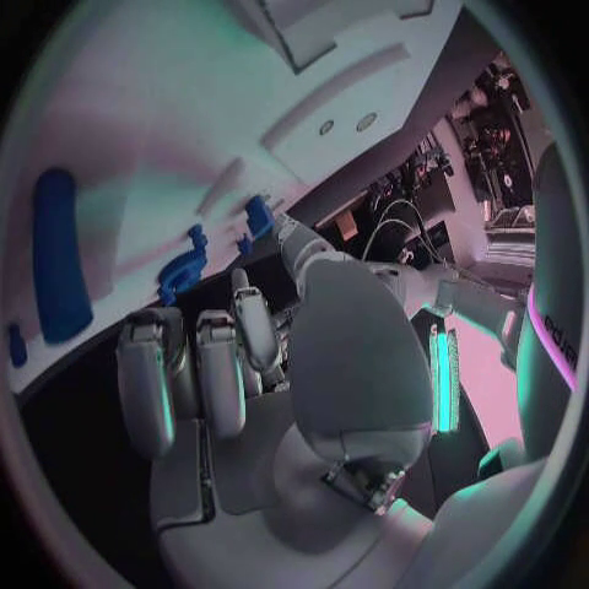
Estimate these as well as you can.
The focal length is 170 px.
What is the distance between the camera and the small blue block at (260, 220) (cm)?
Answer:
13.2 centimetres.
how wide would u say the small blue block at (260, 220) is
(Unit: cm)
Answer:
2.2 centimetres.
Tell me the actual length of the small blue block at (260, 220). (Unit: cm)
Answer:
3.2 centimetres.
